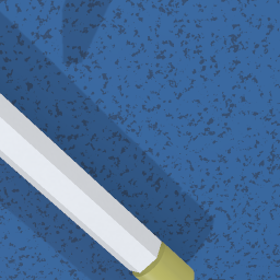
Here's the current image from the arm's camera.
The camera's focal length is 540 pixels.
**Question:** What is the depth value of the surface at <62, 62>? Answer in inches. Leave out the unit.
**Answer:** 4.6

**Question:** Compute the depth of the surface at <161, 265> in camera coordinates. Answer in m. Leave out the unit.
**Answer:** 0.123

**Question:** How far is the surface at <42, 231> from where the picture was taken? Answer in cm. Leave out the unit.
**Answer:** 12.7

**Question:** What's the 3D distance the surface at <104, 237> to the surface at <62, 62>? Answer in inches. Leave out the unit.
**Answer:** 1.6

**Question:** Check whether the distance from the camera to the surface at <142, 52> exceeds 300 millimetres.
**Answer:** no

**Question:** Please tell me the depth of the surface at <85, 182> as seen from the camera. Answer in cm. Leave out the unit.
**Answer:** 11.7

